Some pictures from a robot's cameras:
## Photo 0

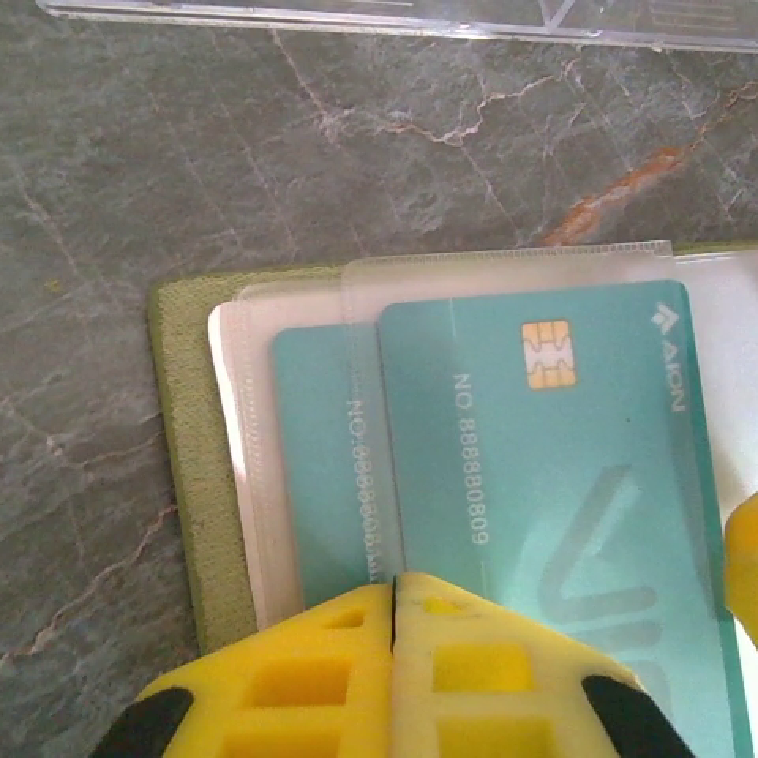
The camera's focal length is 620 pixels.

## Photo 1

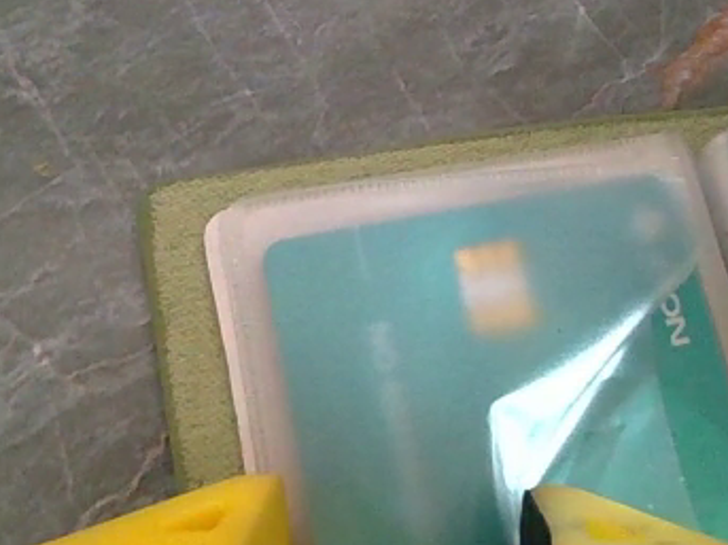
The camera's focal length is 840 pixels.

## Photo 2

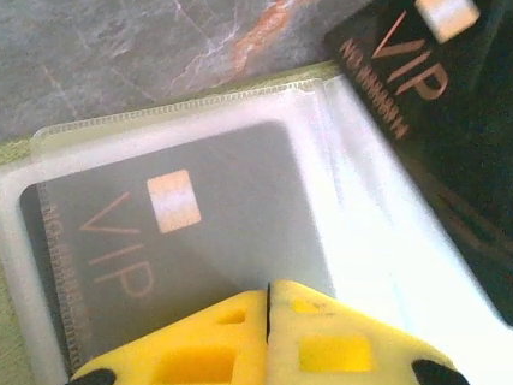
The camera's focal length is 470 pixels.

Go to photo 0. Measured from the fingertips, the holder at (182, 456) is 4.0 centimeters away.
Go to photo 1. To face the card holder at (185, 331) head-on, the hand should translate 2.7 centimeters to the left and 1.6 centimeters up.
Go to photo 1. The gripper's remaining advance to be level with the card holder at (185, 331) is 1.6 centimeters.
